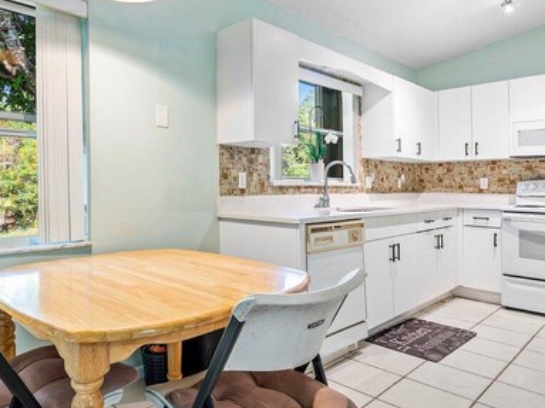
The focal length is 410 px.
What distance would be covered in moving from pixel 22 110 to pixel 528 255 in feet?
13.1

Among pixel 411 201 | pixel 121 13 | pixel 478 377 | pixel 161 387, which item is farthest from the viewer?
pixel 411 201

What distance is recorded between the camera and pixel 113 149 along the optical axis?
2113 mm

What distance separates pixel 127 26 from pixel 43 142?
82 centimetres

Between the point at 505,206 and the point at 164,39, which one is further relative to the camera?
the point at 505,206

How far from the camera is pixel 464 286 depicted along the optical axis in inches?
170

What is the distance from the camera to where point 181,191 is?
2.47 metres

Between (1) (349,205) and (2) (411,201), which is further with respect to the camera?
(2) (411,201)

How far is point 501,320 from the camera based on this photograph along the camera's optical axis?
373 centimetres

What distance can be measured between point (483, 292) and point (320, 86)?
2423 mm

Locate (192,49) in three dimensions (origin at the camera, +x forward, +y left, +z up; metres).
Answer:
(2.52, 0.51, 0.99)

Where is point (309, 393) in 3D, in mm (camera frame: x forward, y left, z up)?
(1266, -93, -539)

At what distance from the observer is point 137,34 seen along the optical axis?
7.20ft

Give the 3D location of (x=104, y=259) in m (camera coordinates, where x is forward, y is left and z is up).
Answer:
(1.83, 0.78, -0.26)

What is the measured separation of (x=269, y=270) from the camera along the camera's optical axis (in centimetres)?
163

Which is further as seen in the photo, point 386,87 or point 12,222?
point 386,87

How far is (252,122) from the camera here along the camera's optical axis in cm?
252

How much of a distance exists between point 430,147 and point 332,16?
6.29 ft

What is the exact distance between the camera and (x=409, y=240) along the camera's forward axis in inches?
134

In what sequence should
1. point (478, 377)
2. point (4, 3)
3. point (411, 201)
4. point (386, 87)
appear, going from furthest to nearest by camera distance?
point (411, 201) → point (386, 87) → point (478, 377) → point (4, 3)

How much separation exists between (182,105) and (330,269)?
1321mm

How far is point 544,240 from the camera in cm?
381

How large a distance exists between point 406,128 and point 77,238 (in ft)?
10.8
